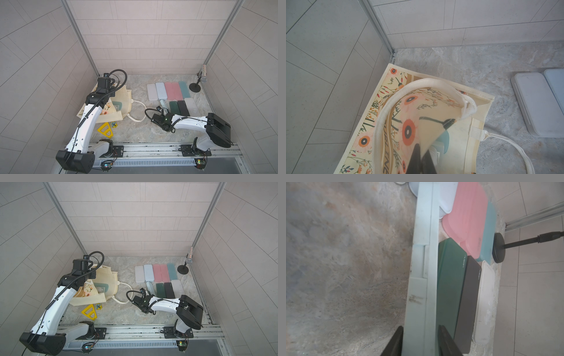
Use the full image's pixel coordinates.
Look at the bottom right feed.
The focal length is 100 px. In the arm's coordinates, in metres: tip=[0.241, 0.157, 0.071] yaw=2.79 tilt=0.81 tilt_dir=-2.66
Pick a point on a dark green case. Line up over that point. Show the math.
Dark green case: at (450, 280)
Where the gripper would land: (397, 313)
Gap right in the image ≈ 0.096 m
Gap up in the image ≈ 0.048 m
Image right, in the arm's axes = (cos(yaw), sin(yaw)) = (cos(2.79), sin(2.79)) = (-0.939, 0.344)
Image up, in the arm's axes = (-sin(yaw), cos(yaw)) = (-0.344, -0.939)
Move = gap right × image right + gap up × image up = 0.096 × (-0.939, 0.344) + 0.048 × (-0.344, -0.939) = (-0.107, -0.012) m
Target = tip + move = (0.241, 0.157) + (-0.107, -0.012) = (0.134, 0.145) m
Length of the move = √((-0.107)² + (-0.012)²) = 0.108 m
Lined up before the move (within 0.02 m)? 0.108 ≥ 0.02, so no
